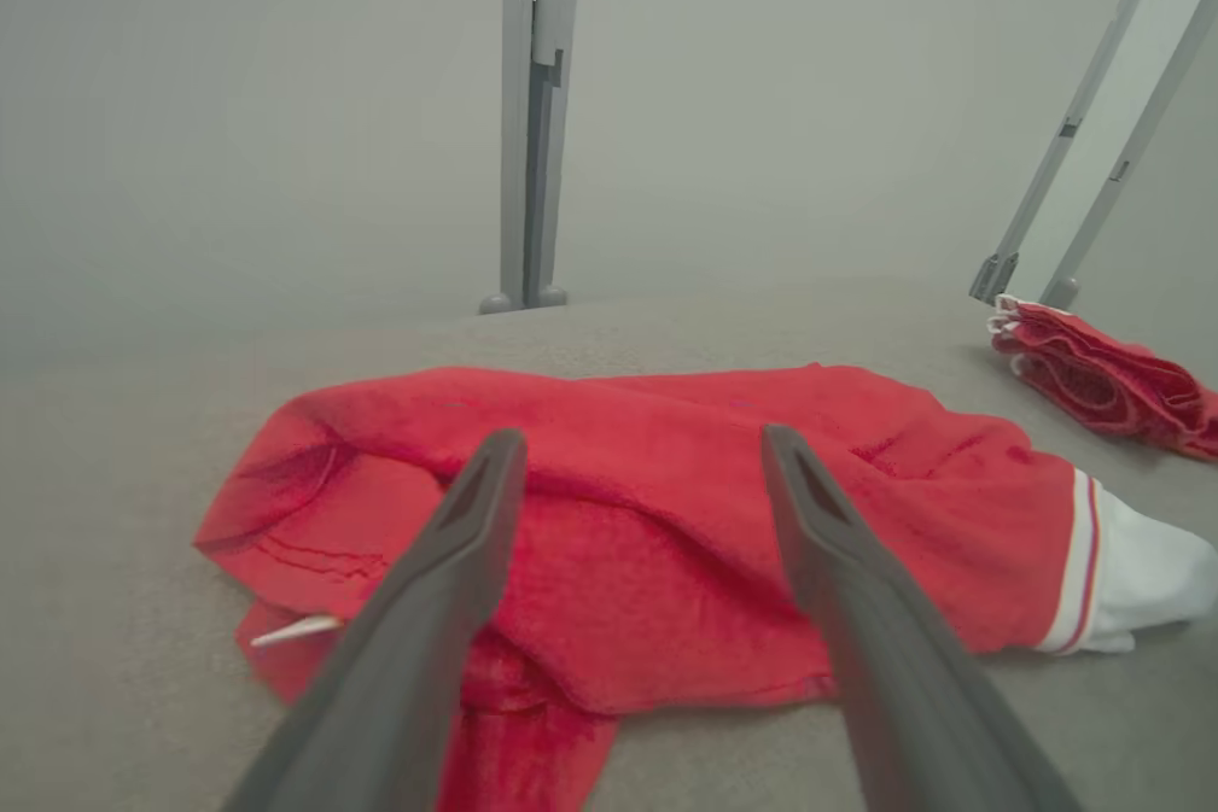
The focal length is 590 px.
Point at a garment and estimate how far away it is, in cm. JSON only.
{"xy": [1132, 393], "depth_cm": 36.3}
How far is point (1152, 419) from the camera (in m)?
0.36
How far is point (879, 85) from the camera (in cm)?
81.2
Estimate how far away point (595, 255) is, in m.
0.76
